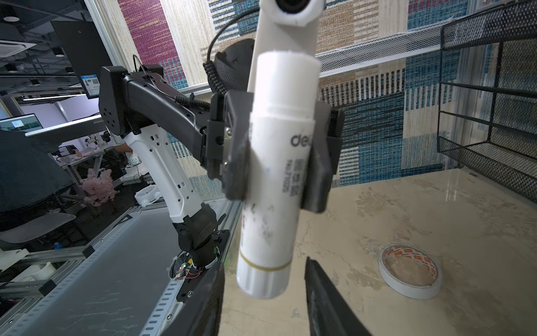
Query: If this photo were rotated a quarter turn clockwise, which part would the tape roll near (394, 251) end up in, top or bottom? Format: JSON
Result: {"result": "bottom"}
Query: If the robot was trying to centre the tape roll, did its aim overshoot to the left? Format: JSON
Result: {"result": "yes"}
